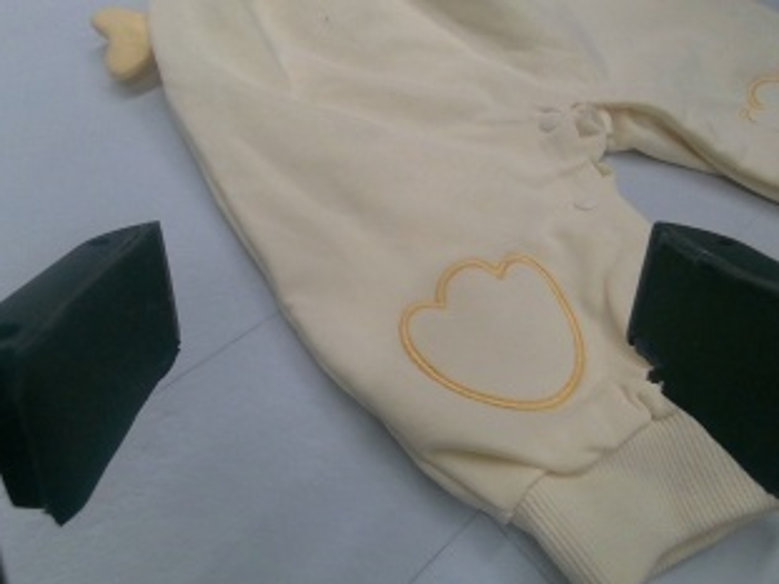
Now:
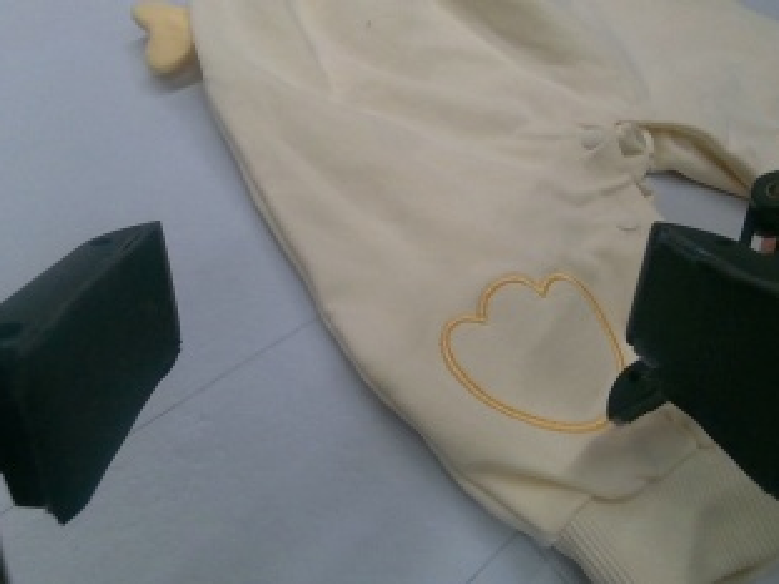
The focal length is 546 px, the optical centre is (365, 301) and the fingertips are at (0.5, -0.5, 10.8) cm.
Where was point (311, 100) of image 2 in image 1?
[269, 98]
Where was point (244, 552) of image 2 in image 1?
[210, 543]
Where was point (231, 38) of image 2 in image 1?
[190, 41]
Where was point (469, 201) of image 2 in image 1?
[427, 189]
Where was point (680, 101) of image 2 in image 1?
[638, 80]
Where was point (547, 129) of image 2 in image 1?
[505, 114]
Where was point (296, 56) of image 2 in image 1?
[255, 55]
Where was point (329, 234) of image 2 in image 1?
[288, 229]
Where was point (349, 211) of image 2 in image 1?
[308, 205]
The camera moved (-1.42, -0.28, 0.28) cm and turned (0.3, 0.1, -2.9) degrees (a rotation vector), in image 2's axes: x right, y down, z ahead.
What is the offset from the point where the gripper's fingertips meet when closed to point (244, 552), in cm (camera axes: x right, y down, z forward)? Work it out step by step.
Same point in image 1: (210, 543)
Lens distortion: small
Without the rotation = (210, 543) rotated by (-0.3, -0.1, 2.9) degrees = (196, 538)
Disparity in x = 196 - 244 = -48 px
Pixels from centre = 196 - 365 = -169 px
Depth = (focal length × move right - pixels from centre × move ahead) / disparity = (546 × (-1.42) - (-169) × 0.28) / (-48) = (-775.32 - (-47.32)) / (-48) = -728 / (-48) = 15.2 cm
Right of the camera = (x - centre x) × depth / focal length = (244 - 365) × 15.2 / 546 = -3.4 cm
Down from the camera = (y - centre y) × depth / focal length = (552 - 301) × 15.2 / 546 = 7.0 cm
From the fingertips = (right, down, depth) - fingertips = (-3.4, 7.0, 15.2) - (0.5, -0.5, 10.8) = (-3.9, 7.5, 4.4) cm
Between the fingers? no
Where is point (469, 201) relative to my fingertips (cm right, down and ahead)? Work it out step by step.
Same point in image 1: (427, 189)
Lens distortion: small
Without the rotation = (427, 189) rotated by (-0.3, -0.1, 2.9) degrees = (431, 195)
Disparity in x = 431 - 469 = -38 px
Pixels from centre = 431 - 365 = 66 px
Depth = (focal length × move right - pixels from centre × move ahead) / disparity = (546 × (-1.42) - 66 × 0.28) / (-38) = (-775.32 - 18.48) / (-38) = -793.8 / (-38) = 20.9 cm
Right of the camera = (x - centre x) × depth / focal length = (469 - 365) × 20.9 / 546 = 4.0 cm
Down from the camera = (y - centre y) × depth / focal length = (201 - 301) × 20.9 / 546 = -3.8 cm
From the fingertips = (right, down, depth) - fingertips = (4.0, -3.8, 20.9) - (0.5, -0.5, 10.8) = (3.5, -3.3, 10.1) cm
Between the fingers? no
